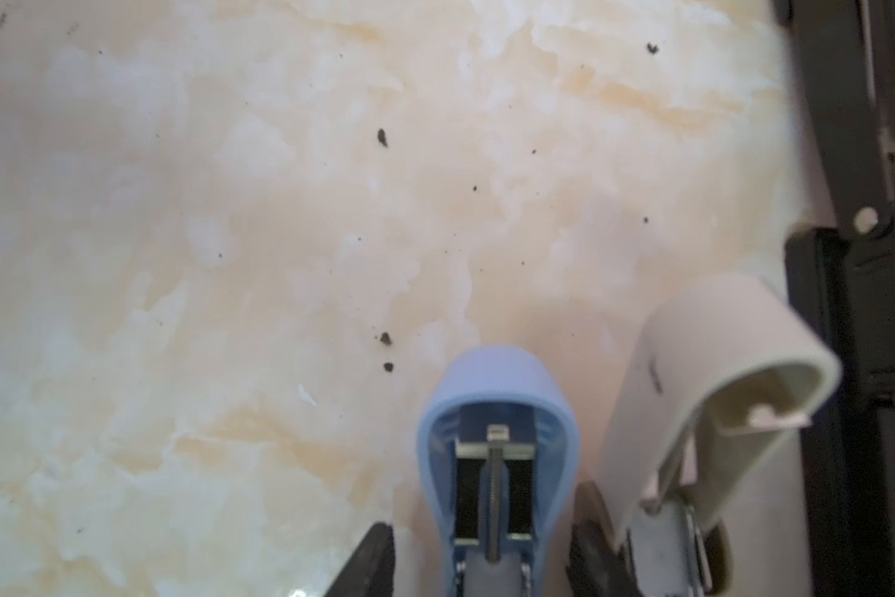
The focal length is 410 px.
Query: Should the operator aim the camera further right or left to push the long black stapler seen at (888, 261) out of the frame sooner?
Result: left
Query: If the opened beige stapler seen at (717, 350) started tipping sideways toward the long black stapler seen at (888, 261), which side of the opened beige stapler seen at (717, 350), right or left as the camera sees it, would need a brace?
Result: right
